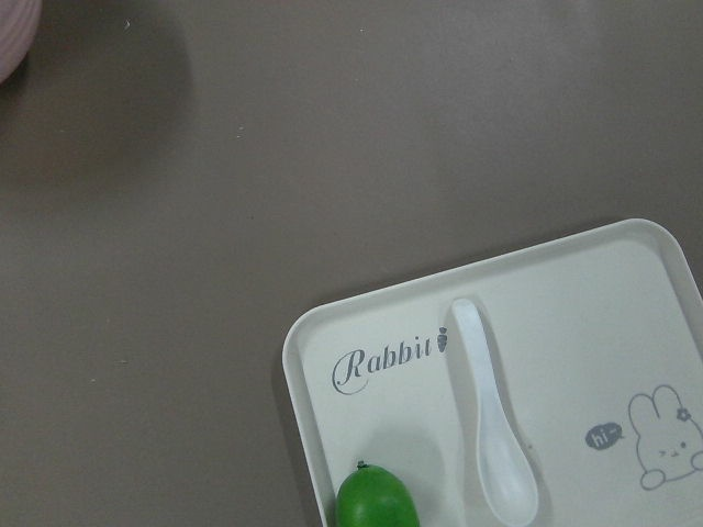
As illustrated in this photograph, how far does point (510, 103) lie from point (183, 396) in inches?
13.01

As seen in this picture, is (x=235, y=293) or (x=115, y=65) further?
(x=115, y=65)

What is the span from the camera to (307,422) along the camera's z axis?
338mm

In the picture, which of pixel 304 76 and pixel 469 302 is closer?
pixel 469 302

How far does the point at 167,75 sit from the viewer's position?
387mm

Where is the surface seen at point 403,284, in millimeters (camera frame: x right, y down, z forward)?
(36, 13, 358)

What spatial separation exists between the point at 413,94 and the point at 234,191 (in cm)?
16.0

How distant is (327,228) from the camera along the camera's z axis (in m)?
0.374

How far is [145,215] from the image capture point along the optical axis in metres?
0.364

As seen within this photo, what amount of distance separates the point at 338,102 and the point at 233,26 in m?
0.103

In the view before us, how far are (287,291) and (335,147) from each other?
4.57 inches

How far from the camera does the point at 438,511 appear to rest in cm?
33.9

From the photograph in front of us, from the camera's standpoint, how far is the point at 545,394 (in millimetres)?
362

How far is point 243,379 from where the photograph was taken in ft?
1.139

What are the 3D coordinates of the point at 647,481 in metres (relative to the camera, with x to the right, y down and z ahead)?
(0.207, 0.151, 0.356)

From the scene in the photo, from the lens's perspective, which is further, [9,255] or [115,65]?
[115,65]

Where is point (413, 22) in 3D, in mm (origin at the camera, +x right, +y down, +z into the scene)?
(50, -199, 417)

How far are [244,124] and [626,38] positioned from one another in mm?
330

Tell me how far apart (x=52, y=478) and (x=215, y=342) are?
5.16 inches

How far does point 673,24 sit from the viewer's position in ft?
1.447

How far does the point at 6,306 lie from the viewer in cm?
34.2
